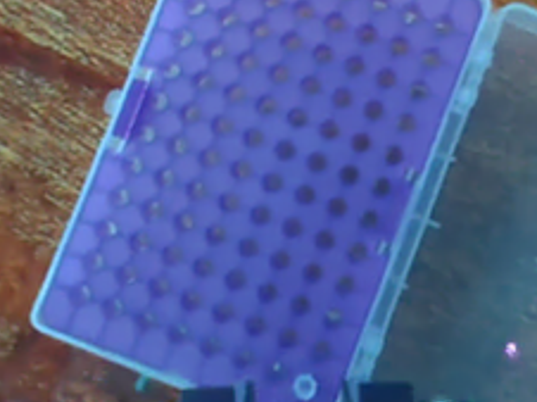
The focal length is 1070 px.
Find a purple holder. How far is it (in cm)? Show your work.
Location: (219, 284)
Edges: (114, 105), (406, 219)
Apparent span = sqrt((406 - 114)^2 + (219 - 105)^2) = 313 px
Real span ≈ 8.1 cm
Distance from the camera = focal length * real span / apparent span = 1070 * 8.1 / 313 = 27.7 cm
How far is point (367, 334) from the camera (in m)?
0.276
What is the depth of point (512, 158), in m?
0.317
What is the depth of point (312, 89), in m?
0.277
